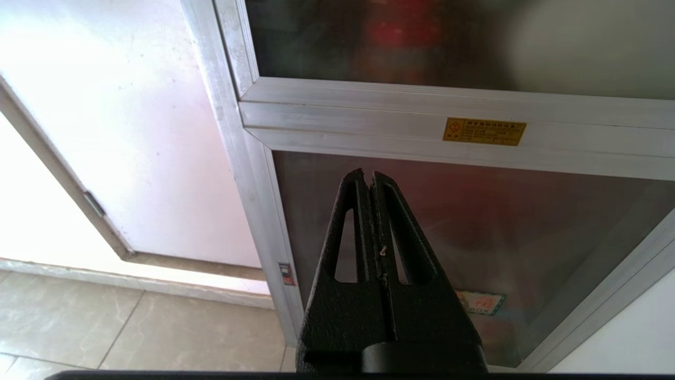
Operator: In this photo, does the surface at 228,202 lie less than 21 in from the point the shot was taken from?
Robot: nope
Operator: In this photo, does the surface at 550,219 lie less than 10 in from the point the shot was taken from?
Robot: nope
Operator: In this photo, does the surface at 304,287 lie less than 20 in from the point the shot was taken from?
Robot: nope
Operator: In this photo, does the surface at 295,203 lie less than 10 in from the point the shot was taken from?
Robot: nope
